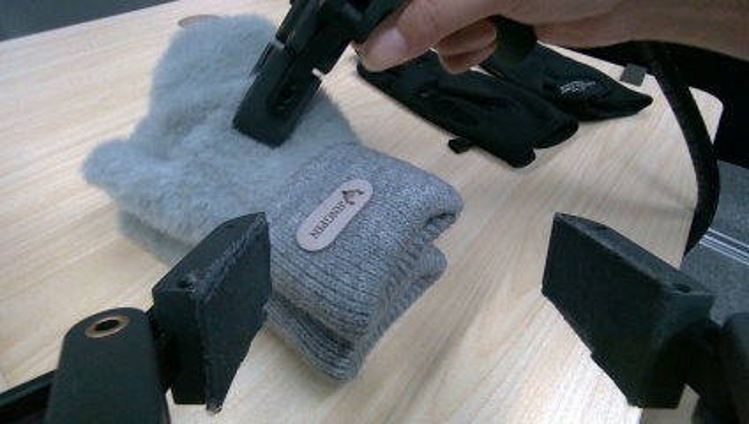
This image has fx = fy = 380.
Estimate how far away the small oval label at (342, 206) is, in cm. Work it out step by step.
True span: about 3.6 cm
Edges: (301, 248), (367, 182)
Span in the image = sqrt((367 - 301)^2 + (248 - 182)^2) = 93 px
Depth = focal length * true span / span in the image = 380 * 3.6 / 93 = 14.7 cm
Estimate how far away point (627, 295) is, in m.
0.072
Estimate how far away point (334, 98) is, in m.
0.339
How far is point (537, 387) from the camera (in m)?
0.171
